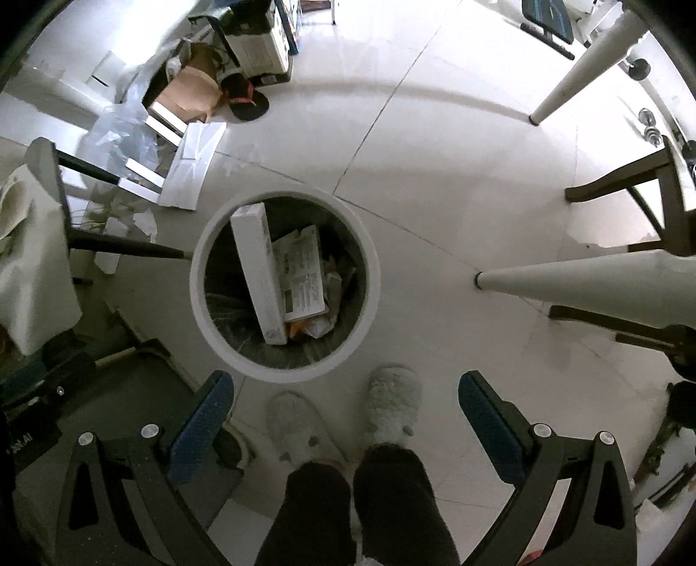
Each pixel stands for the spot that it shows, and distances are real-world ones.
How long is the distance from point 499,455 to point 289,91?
0.806 metres

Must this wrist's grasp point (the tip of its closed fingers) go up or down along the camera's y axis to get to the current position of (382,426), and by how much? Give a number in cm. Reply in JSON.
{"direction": "down", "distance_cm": 23.7}

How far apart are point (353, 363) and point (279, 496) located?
0.465 metres

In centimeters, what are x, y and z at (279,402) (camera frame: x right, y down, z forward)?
(-14.8, 24.2, 56.0)

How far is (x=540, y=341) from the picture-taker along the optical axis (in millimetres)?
545

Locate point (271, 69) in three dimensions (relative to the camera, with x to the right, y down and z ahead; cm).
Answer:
(-19.3, -59.1, 49.9)

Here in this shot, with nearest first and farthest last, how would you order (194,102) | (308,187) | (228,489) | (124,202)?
(308,187)
(228,489)
(194,102)
(124,202)

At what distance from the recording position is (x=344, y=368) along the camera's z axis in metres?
0.571

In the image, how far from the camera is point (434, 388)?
1.847ft

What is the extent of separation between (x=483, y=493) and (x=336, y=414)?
543 millimetres

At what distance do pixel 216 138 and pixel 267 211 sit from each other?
0.428 metres

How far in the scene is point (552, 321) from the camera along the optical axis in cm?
54.1

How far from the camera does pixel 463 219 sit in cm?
54.7

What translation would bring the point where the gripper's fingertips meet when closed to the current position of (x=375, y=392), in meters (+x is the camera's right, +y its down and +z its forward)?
(0.065, 0.171, 0.417)

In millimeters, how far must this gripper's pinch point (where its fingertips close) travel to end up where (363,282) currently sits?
216

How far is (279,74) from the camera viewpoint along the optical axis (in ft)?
1.727

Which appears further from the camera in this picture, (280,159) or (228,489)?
(280,159)

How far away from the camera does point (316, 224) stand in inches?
15.12

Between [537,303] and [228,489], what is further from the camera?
[537,303]

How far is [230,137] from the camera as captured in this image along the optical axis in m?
0.574

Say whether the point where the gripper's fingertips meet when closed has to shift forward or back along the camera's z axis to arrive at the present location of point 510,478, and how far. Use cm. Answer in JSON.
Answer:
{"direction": "back", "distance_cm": 6.9}

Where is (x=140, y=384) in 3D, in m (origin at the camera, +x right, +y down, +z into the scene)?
(-0.468, 0.204, 0.460)

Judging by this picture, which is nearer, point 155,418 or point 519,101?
point 155,418

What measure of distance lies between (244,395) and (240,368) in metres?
0.320

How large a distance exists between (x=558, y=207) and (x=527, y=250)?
0.615ft

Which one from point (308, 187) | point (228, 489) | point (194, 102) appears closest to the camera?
point (308, 187)

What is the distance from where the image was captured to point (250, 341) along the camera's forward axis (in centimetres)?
37.5
